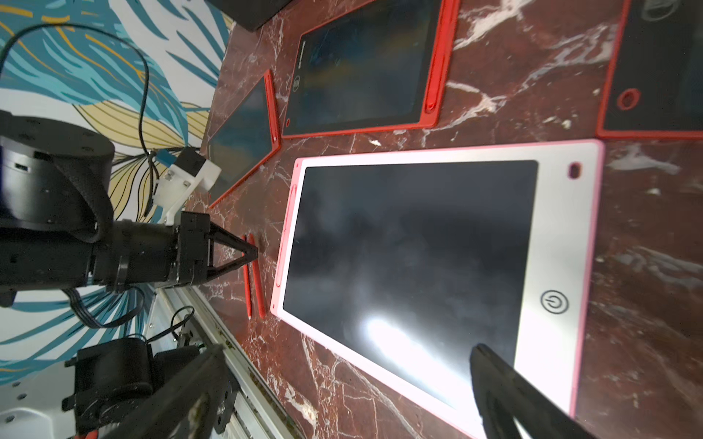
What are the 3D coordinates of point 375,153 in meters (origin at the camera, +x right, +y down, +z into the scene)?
(0.031, -0.059, 0.249)

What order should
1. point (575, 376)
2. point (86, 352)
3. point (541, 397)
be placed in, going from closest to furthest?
point (541, 397)
point (575, 376)
point (86, 352)

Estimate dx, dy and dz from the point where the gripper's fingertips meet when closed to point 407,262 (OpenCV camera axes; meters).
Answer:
(0.052, -0.013, 0.115)

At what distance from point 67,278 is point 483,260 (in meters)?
0.319

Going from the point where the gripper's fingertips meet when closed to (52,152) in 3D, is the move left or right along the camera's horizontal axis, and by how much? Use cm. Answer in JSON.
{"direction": "left", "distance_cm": 18.9}

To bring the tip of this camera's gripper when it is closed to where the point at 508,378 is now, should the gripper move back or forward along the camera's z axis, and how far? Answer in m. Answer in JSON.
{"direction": "back", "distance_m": 0.020}

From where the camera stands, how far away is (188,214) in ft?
0.794

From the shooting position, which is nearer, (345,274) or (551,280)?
(551,280)

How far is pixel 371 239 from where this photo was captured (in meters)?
0.236

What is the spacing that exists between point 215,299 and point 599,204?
48.0 centimetres

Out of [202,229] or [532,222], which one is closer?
[532,222]

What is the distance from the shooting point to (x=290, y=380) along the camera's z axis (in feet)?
0.930

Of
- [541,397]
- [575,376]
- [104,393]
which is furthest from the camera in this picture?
[104,393]

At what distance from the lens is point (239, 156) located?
425 mm

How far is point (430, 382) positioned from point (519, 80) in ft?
0.719

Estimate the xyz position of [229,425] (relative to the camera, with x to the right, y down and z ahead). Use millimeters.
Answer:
(-159, 268, 338)

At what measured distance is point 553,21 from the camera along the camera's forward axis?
0.172 meters

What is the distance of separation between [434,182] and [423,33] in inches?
5.35

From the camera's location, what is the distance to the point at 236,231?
40.5 centimetres

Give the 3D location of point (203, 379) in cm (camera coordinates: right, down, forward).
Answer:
(-4.7, 5.1, 8.2)

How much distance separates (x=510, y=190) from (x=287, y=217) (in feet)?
0.792

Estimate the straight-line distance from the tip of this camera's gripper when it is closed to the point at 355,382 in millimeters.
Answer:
166

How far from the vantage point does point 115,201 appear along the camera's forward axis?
51.0 centimetres

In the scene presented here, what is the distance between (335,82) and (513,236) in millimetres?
244

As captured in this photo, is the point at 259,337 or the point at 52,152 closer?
the point at 52,152

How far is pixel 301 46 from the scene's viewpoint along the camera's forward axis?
1.165 ft

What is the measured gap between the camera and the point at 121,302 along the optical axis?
561 millimetres
